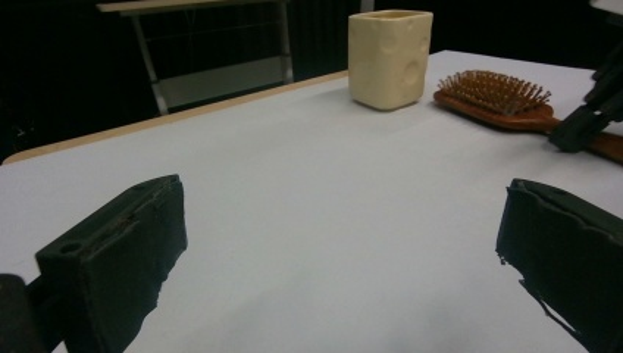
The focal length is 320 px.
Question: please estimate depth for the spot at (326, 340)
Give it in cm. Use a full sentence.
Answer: The distance between the lens and the spot at (326, 340) is 15.9 cm.

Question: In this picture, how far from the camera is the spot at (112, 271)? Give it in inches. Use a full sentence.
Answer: The spot at (112, 271) is at a depth of 2.4 in.

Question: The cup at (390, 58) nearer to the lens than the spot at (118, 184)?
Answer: No

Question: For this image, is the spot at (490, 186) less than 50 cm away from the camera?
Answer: Yes

